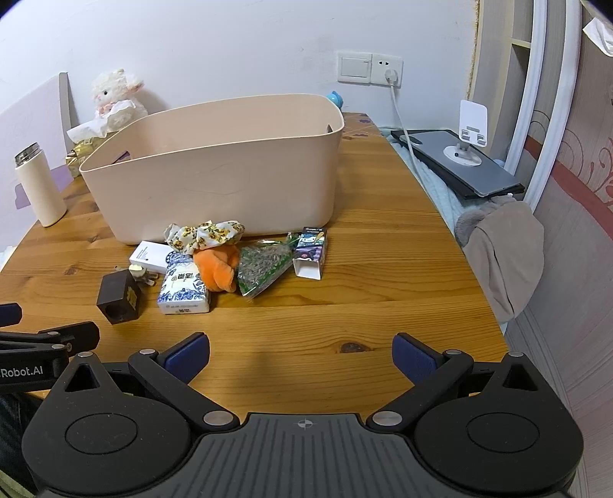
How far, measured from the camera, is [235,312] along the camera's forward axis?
246 mm

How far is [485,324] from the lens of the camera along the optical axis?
0.23m

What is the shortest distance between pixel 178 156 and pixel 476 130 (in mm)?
585

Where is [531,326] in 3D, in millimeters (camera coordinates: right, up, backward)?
(531, -134, -493)

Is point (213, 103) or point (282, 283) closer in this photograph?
point (282, 283)

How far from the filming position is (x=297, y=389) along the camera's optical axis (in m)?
0.20

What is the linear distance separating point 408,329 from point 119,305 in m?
0.26

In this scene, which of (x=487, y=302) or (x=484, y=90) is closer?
(x=487, y=302)

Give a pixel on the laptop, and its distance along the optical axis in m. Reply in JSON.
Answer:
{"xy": [454, 167], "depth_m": 0.534}

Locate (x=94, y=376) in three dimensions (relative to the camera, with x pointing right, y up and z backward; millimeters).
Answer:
(-61, -32, -63)

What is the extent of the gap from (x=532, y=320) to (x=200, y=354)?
690 mm

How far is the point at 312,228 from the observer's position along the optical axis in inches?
11.38

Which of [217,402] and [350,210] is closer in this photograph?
[217,402]

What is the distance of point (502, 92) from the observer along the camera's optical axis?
563 mm

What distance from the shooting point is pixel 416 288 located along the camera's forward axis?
259 mm

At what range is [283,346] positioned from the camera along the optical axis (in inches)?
8.75

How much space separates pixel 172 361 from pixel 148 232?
0.25 m

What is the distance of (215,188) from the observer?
0.25 m

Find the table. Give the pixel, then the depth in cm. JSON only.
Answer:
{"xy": [376, 238], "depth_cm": 31.1}
